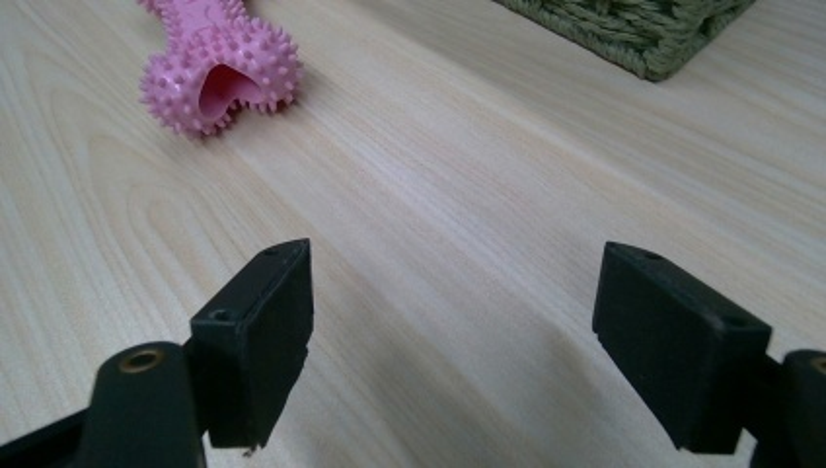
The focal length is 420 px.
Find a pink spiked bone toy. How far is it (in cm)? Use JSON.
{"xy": [228, 65], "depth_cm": 15.7}
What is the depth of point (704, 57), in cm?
16.4
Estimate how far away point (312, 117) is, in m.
0.167
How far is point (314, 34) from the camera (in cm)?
19.3
